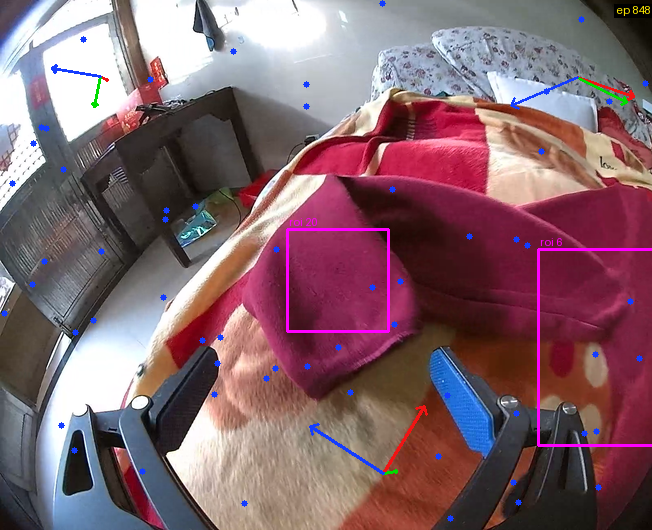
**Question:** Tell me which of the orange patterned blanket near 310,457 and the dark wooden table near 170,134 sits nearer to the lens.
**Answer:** the orange patterned blanket

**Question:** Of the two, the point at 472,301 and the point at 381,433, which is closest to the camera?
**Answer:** the point at 381,433

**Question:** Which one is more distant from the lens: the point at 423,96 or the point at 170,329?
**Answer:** the point at 423,96

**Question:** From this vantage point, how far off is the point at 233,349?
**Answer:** around 0.157m

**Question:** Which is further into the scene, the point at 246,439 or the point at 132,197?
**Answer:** the point at 132,197

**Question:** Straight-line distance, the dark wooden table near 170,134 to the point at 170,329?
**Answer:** around 1.275m

